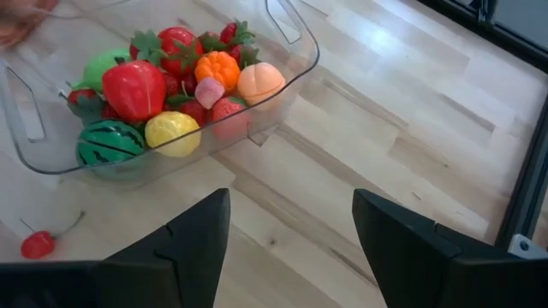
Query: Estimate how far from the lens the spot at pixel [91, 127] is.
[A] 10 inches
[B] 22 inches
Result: [A] 10 inches
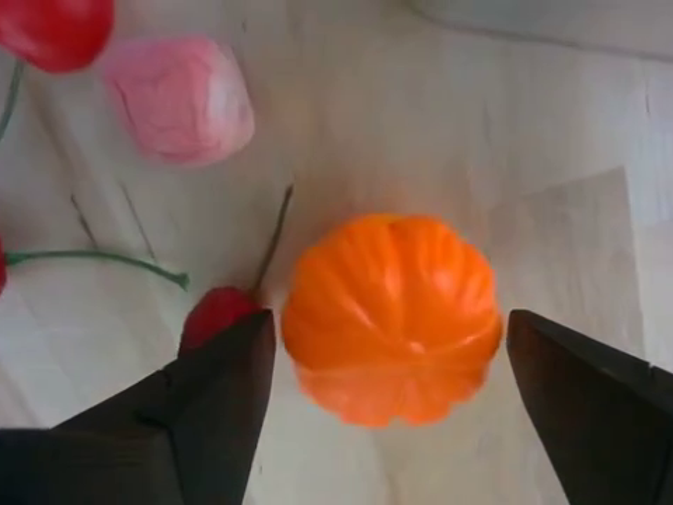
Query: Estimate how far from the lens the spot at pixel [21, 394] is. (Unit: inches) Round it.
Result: 5 inches
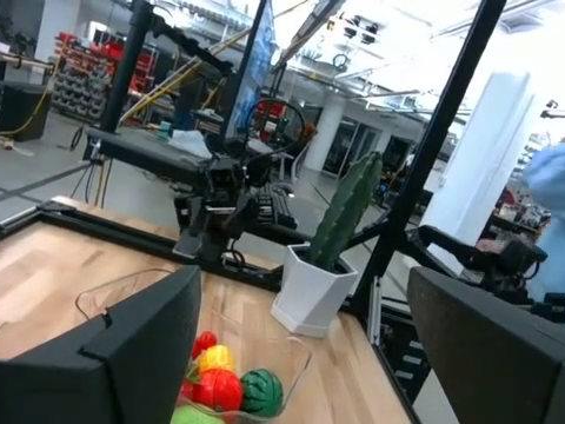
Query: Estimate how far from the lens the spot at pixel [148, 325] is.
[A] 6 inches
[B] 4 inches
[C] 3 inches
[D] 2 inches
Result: [C] 3 inches
